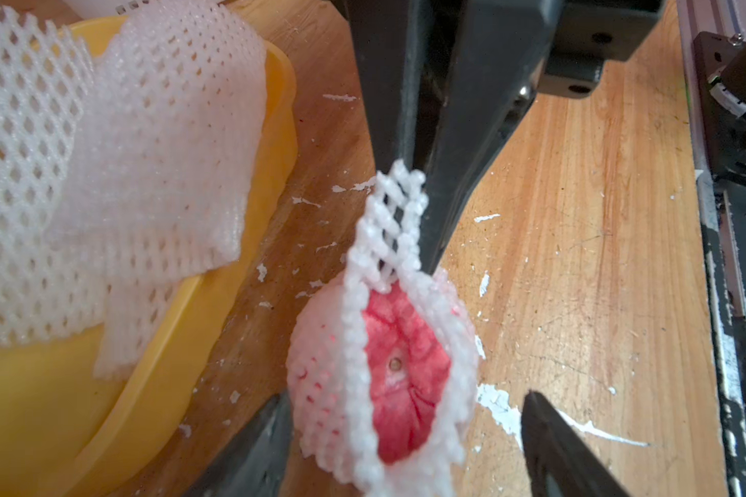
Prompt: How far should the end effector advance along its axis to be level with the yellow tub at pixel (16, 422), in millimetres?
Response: approximately 51 millimetres

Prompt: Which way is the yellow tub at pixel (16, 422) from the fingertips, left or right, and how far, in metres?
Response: left: 0.202 metres

